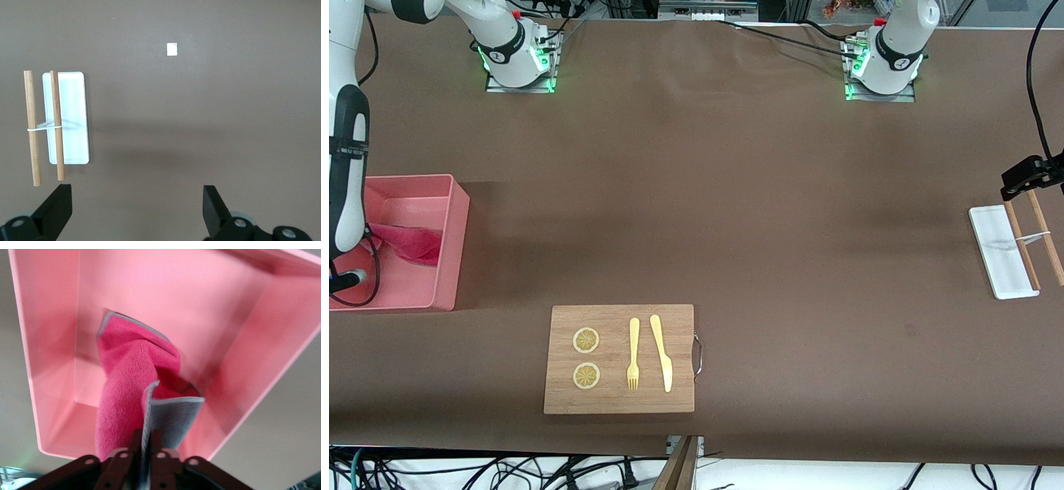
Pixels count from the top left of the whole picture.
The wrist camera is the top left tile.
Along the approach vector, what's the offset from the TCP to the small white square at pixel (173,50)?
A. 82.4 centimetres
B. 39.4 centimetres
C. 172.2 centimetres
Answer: B
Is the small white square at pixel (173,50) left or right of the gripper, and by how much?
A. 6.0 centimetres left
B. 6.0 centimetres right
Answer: B
